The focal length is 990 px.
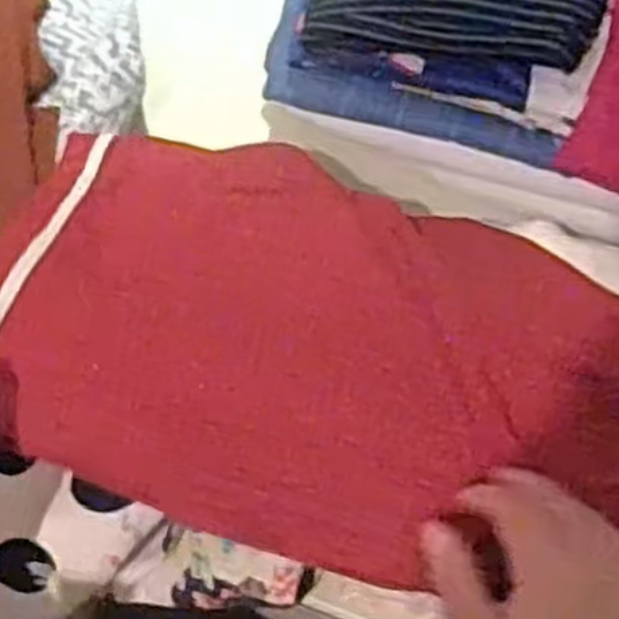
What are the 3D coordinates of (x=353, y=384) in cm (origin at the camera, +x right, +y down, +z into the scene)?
(2.4, 4.3, 55.5)

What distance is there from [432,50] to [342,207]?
0.10m

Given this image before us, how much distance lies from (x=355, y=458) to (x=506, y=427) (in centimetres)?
8.1

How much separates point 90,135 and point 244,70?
0.15m

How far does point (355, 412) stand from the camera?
1.803 ft

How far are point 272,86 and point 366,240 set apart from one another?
12.5cm

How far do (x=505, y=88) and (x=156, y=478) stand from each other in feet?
0.99

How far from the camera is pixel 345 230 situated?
0.60m

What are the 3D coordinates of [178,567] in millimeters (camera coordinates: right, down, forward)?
(-78, 154, 574)

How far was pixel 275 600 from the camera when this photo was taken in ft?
1.79

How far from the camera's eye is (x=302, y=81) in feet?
2.07

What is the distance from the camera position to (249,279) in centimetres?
57.7

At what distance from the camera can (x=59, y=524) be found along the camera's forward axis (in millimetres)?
527

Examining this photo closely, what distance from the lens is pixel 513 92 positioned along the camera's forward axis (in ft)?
1.99

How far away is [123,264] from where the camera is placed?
22.09 inches

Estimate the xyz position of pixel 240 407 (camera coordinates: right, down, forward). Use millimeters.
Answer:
(-39, 55, 549)

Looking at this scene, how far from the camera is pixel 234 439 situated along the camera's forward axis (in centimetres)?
54.5
